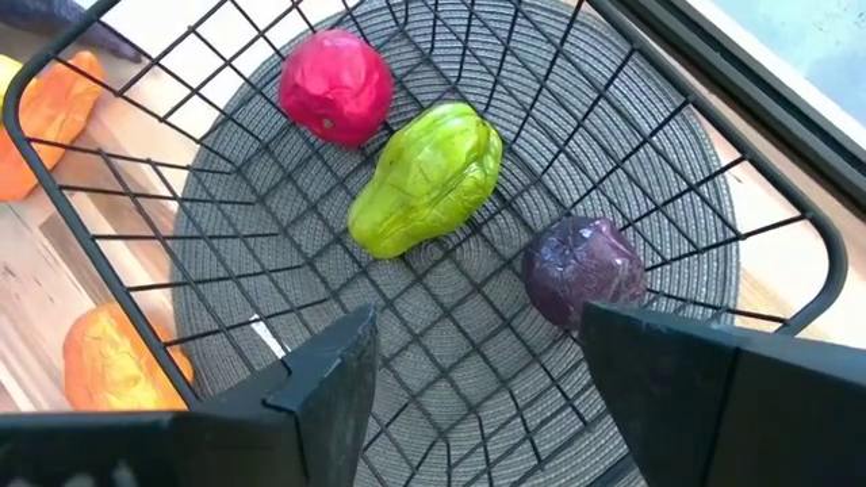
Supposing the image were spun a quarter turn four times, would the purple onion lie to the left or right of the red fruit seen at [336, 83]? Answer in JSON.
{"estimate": "right"}
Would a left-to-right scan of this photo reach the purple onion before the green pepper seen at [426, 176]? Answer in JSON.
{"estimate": "no"}
